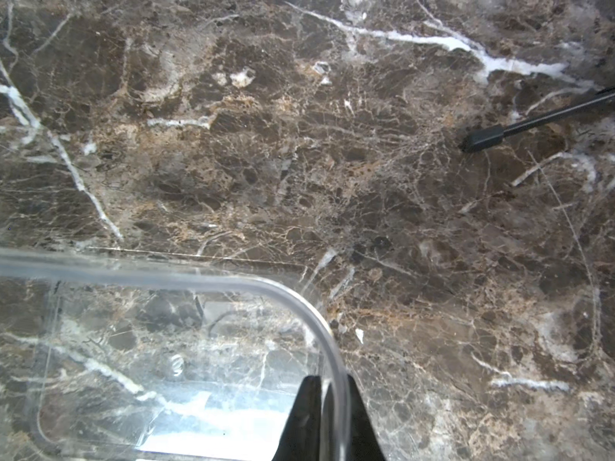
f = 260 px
viewer distance to the spot at pixel column 204, row 171 (metres) = 0.177
the spot at pixel column 186, row 100 depth value (metres) = 0.184
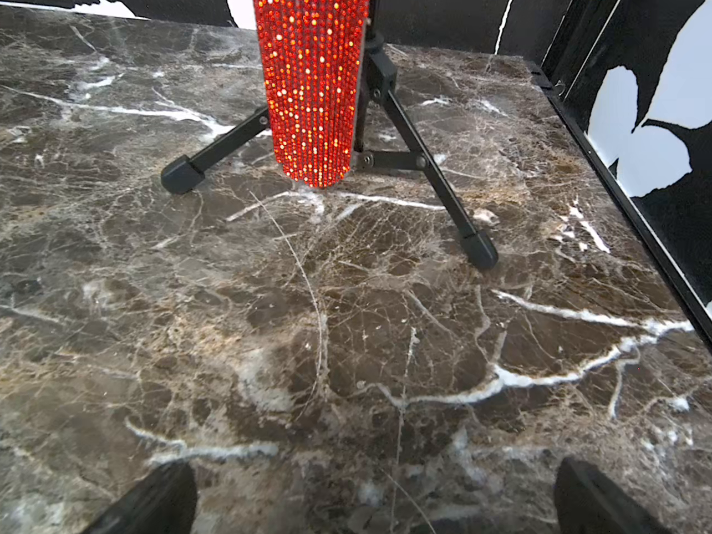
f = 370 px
viewer distance to the spot at pixel column 317, row 296 (metres) = 0.196
the spot at pixel column 421, row 418 depth value (metres) = 0.166
